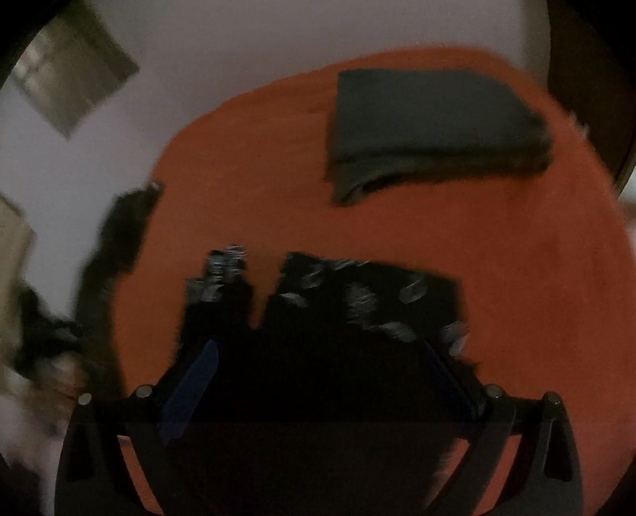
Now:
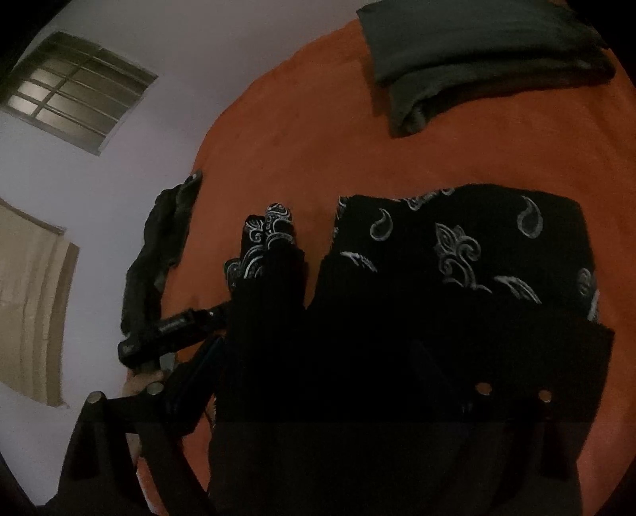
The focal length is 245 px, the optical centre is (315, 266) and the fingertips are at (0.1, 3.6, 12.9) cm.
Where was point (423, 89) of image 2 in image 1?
[366, 175]
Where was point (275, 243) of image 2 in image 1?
[234, 277]
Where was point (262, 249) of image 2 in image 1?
[222, 279]
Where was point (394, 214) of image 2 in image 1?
[325, 270]
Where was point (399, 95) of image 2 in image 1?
[347, 173]
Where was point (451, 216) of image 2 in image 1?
[359, 282]
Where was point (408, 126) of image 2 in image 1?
[348, 200]
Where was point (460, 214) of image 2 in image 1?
[367, 279]
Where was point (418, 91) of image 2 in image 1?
[362, 175]
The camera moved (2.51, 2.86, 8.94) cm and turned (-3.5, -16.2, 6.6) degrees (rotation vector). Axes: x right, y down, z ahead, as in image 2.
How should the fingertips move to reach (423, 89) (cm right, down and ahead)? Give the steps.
In image 1: (366, 175)
Lens distortion: too large to triangulate
Estimated depth ~ 19.2 cm
Right of the camera ~ 11.6 cm
Down from the camera ~ -19.1 cm
Offset = (right, down, depth) - fingertips = (11.6, -19.1, 19.2) - (0.1, 3.6, 12.9) = (11.5, -22.7, 6.3) cm
Is that point where the fingertips would close? no
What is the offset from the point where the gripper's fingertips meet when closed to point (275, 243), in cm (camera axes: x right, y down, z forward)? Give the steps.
In image 1: (234, 277)
Lens distortion: too large to triangulate
Estimated depth ~ 24.5 cm
Right of the camera = (x - centre x) * depth / focal length = (275 - 315) * 24.5 / 245 = -4.0 cm
Down from the camera = (y - centre y) * depth / focal length = (243 - 266) * 24.5 / 245 = -2.3 cm
Offset = (right, down, depth) - fingertips = (-4.0, -2.3, 24.5) - (0.1, 3.6, 12.9) = (-4.1, -5.9, 11.6) cm
Is that point where the fingertips would close? no
